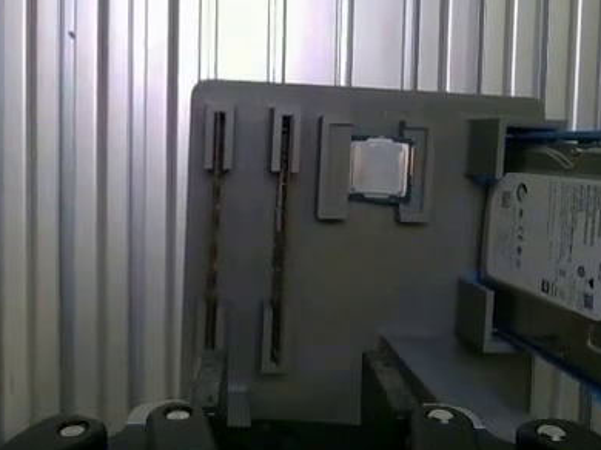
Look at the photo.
true width of the square silver processor at (379,157) - 3.2 centimeters
the square silver processor at (379,157) z distance from camera - 33.8 centimeters
